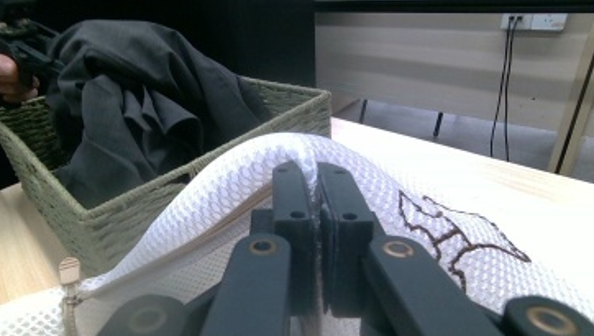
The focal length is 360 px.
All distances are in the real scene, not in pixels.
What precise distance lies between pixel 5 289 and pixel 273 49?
108.1 cm

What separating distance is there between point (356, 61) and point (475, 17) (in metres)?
0.50

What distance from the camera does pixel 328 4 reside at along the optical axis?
123.8cm

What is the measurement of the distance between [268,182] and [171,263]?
0.04 metres

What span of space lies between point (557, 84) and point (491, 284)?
4.627 feet

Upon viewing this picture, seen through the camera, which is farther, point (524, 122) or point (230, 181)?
point (524, 122)

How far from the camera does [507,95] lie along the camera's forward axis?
4.349 ft

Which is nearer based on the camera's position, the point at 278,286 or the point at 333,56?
the point at 278,286

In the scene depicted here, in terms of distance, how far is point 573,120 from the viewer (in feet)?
4.08

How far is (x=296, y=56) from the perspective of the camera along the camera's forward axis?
4.408 ft

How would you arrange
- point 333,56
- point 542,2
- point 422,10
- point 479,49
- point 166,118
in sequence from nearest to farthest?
point 166,118, point 542,2, point 422,10, point 479,49, point 333,56

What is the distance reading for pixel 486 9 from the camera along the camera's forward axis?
3.062 feet

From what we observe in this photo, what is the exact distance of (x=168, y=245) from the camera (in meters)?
0.12

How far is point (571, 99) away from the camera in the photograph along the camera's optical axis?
3.993 feet

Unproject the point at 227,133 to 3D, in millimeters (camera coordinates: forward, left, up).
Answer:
(383, 76, 37)

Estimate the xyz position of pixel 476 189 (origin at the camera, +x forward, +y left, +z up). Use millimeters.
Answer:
(399, -195, -23)

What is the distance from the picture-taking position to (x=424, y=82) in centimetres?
149.0

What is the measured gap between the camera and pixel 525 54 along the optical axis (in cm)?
123.2

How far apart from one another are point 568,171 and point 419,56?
0.68 m

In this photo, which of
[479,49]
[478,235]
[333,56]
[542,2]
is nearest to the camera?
[478,235]

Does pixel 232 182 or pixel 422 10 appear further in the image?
pixel 422 10

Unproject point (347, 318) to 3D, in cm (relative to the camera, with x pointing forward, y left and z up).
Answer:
(8.8, -1.2, -3.7)

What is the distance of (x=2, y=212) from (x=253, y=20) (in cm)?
91.2
